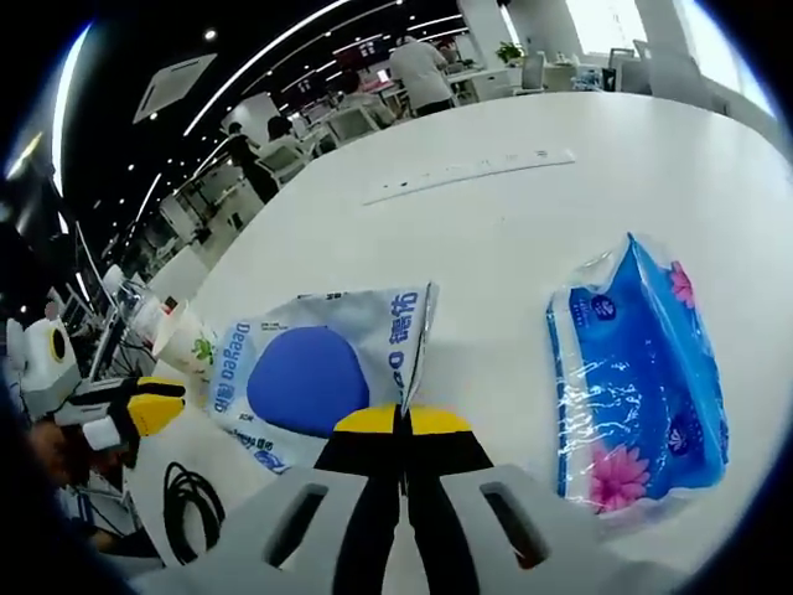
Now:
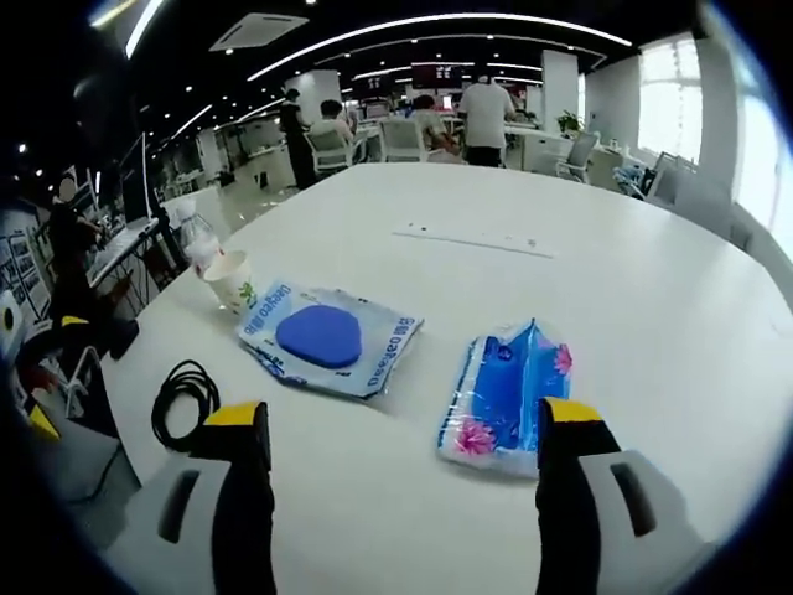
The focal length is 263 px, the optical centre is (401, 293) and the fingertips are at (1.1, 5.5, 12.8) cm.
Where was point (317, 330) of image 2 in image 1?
[296, 373]
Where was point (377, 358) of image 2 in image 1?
[395, 393]
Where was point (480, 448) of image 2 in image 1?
[629, 489]
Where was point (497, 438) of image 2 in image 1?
[651, 460]
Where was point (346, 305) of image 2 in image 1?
[319, 316]
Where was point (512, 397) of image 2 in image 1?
[646, 376]
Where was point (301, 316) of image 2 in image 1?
[269, 359]
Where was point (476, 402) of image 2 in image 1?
[597, 410]
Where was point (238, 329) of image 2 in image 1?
[209, 408]
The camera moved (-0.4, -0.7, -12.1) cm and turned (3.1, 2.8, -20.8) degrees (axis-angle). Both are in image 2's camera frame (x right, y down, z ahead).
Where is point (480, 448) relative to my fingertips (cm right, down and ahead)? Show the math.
Match in image 1: (629, 489)
Lens distortion: too large to triangulate
Estimated depth ≈ 17.2 cm
Right of the camera ≈ 6.1 cm
Down from the camera ≈ 12.0 cm
Offset = (right, down, depth) − fingertips = (6.1, 12.0, 17.2) − (1.1, 5.5, 12.8) = (5.0, 6.5, 4.4) cm
Would closing now pinch that exact spot? no
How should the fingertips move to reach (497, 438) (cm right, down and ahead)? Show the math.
Match in image 1: (651, 460)
Lens distortion: too large to triangulate
Estimated depth ≈ 17.5 cm
Right of the camera ≈ 7.6 cm
Down from the camera ≈ 11.5 cm
Offset = (right, down, depth) − fingertips = (7.6, 11.5, 17.5) − (1.1, 5.5, 12.8) = (6.5, 6.0, 4.7) cm
Would closing now pinch that exact spot? no
